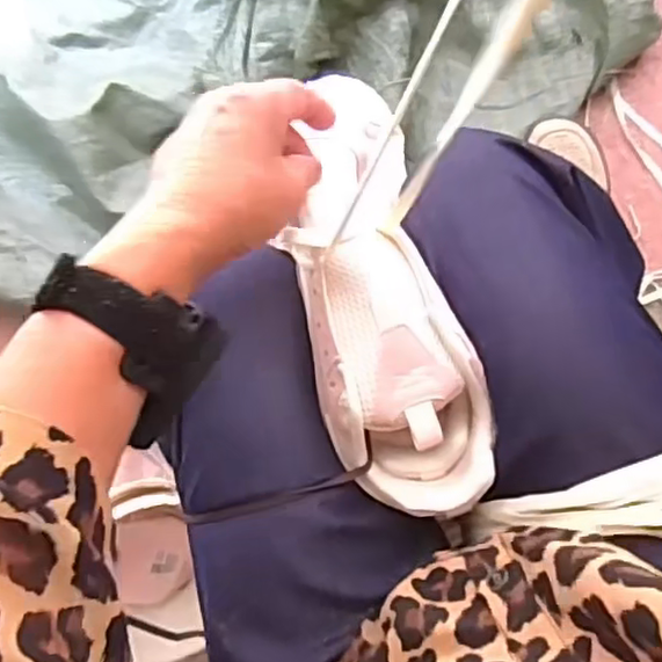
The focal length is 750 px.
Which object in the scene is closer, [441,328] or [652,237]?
[441,328]

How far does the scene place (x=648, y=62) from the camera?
914 millimetres

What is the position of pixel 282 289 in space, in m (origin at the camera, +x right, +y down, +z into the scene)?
(-0.029, -0.025, 0.451)

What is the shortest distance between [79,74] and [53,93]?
0.145 feet

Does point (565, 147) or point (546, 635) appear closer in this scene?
point (546, 635)

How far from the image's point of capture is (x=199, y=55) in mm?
992

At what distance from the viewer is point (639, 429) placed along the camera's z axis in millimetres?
399

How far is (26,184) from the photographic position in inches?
39.07

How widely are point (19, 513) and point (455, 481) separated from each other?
263mm

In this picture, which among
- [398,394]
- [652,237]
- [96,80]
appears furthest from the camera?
[96,80]

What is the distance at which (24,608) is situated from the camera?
23.5 centimetres

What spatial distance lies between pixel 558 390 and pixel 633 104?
24.74 inches

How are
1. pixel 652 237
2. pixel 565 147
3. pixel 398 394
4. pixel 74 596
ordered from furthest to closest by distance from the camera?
1. pixel 652 237
2. pixel 565 147
3. pixel 398 394
4. pixel 74 596

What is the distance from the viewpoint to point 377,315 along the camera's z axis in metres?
0.413

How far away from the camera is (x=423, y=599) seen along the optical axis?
0.381 metres

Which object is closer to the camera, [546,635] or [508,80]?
[546,635]

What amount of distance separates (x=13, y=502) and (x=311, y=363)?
0.749ft

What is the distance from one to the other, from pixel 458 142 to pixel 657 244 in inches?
21.06

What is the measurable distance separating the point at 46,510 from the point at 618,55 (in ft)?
2.770

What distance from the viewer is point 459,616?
0.365 metres

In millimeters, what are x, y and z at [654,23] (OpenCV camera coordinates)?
(373, -354, 860)

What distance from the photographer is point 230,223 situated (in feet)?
1.042

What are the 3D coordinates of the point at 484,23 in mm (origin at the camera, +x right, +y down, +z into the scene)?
(187, -375, 919)
